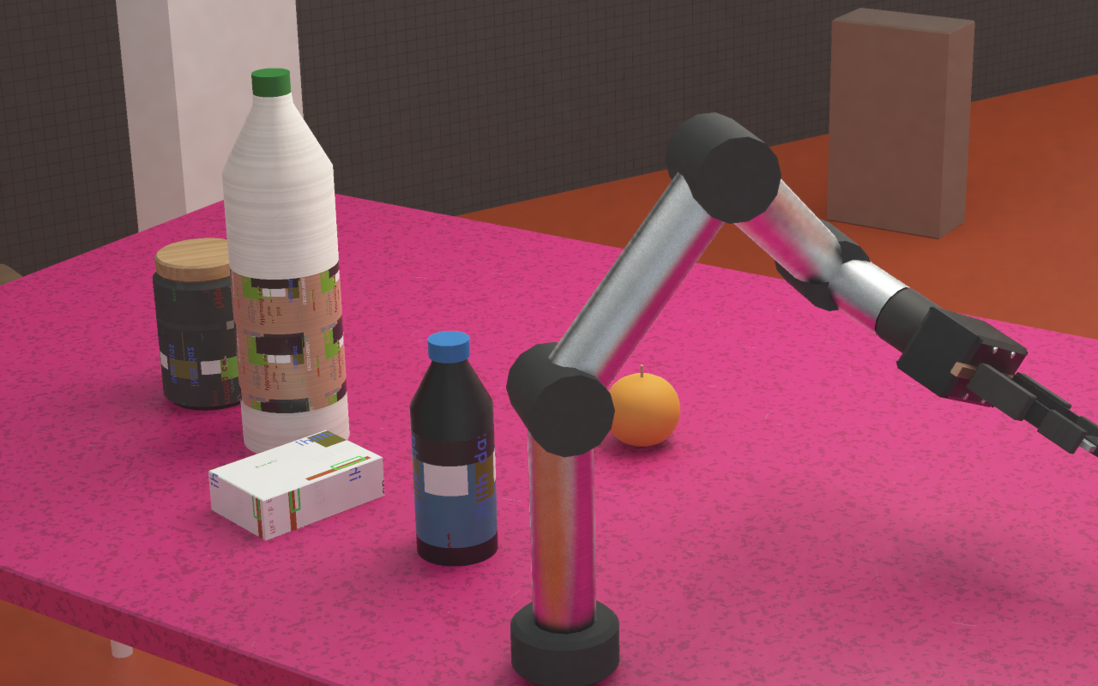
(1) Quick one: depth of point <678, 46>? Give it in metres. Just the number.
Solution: 4.89
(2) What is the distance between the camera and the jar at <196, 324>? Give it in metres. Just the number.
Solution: 1.77
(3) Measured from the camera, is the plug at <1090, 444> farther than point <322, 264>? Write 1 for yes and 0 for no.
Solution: 0
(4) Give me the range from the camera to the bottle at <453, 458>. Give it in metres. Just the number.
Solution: 1.49
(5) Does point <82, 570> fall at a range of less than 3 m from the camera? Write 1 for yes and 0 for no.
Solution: 1
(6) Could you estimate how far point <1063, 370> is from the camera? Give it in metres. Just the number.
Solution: 1.85
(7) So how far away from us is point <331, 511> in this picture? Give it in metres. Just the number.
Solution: 1.60
